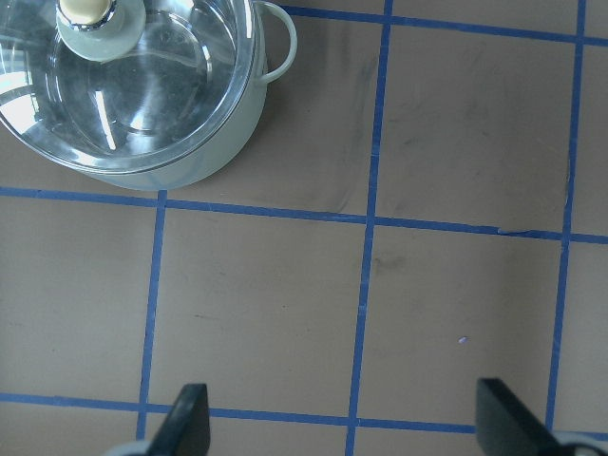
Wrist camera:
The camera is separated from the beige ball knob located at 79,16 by 31.2 centimetres.
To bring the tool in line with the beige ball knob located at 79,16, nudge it left.
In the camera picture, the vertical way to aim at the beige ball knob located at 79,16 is up.
